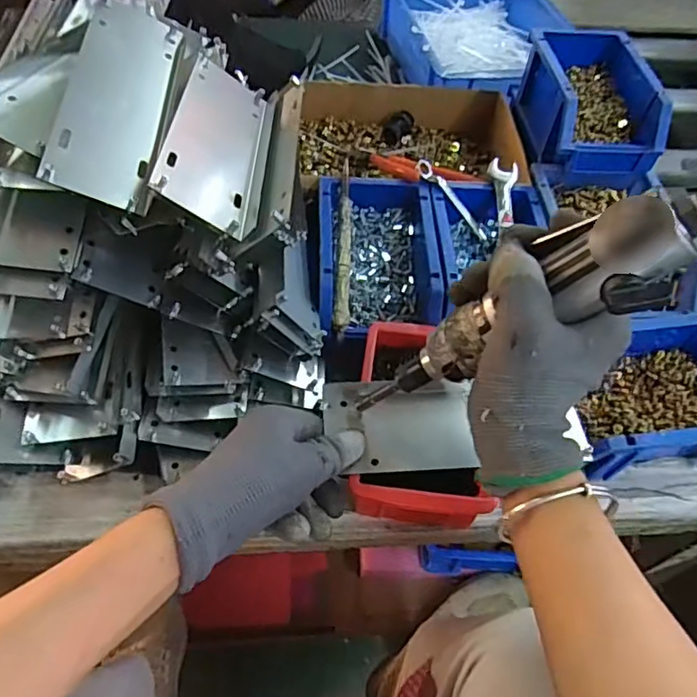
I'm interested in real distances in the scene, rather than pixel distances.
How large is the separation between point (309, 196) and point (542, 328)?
0.32 meters

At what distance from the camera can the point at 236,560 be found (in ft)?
2.37

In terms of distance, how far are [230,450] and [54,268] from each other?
0.16 meters

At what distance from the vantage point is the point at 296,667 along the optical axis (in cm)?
101.8

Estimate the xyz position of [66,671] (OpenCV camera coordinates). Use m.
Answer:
(-0.120, 0.137, 0.241)

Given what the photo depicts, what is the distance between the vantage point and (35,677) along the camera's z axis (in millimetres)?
230

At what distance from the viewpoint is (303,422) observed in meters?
0.37

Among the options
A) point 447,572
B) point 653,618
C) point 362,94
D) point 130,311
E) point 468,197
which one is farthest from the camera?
point 447,572

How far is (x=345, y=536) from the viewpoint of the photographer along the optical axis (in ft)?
1.31

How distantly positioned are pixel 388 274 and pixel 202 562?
31.5 cm

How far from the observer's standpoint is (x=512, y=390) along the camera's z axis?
0.28m

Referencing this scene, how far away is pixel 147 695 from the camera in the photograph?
0.53 meters

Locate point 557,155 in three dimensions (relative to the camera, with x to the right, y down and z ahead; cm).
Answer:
(19.6, -18.1, 53.1)

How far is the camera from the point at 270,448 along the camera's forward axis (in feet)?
1.08

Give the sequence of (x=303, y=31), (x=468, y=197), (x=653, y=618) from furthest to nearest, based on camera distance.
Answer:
(x=303, y=31) > (x=468, y=197) > (x=653, y=618)

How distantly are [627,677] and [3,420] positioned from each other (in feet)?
1.30

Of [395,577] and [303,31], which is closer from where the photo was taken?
[395,577]

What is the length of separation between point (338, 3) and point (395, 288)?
0.93 m

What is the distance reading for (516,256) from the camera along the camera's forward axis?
0.944 ft

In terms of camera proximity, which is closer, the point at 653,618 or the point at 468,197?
the point at 653,618

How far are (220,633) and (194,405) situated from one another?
0.41 m

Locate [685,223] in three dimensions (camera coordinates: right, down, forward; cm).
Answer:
(15.5, -5.7, 26.0)

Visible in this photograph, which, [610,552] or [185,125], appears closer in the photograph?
[610,552]
